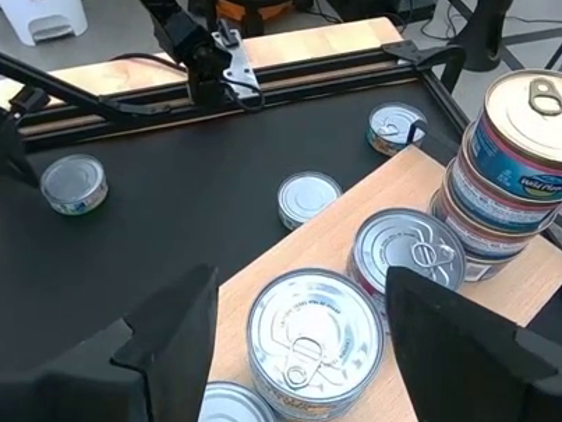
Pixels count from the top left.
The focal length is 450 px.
1. Estimate, in the real 3D scene, the distance from point x=313, y=197 to point x=35, y=112. Tell me briefly.
Roughly 48.0cm in a straight line.
2. how far away is point x=35, y=112 from the camera in this shot
Tell me briefly.
Close to 71.5cm.
3. Report the point-to-point distance between point x=419, y=263 and point x=77, y=38. Tell me briefly.
Somewhere around 243.5cm.
4. Which one's further back, point x=419, y=263 or point x=126, y=9? Tell me briefly.
Point x=126, y=9 is farther.
5. which is nearer, point x=313, y=197 or point x=77, y=38
Tell me briefly.
Point x=313, y=197.
6. Which one's nearer, point x=194, y=256 or point x=332, y=133? Tell me briefly.
Point x=194, y=256 is nearer the lens.
